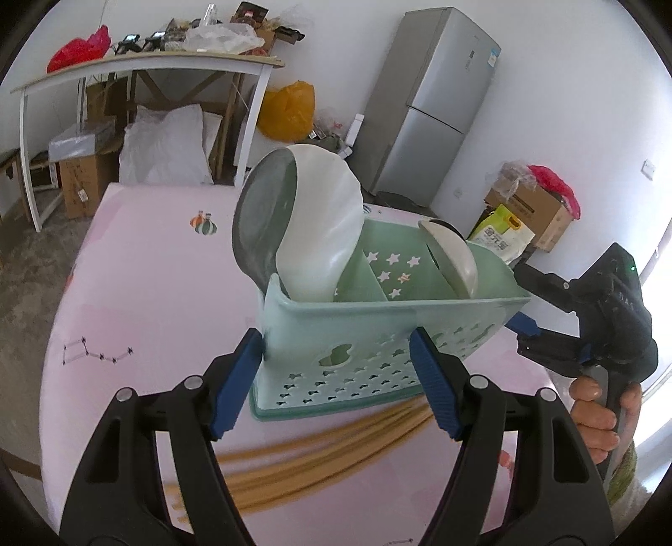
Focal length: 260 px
The distance between the lens and the spot at (384, 197) is 1.42 meters.
Straight-line distance, the spot at (221, 162) to the spot at (384, 197): 0.97 meters.
The image puts the spot at (227, 395) at a depth of 0.07 meters.
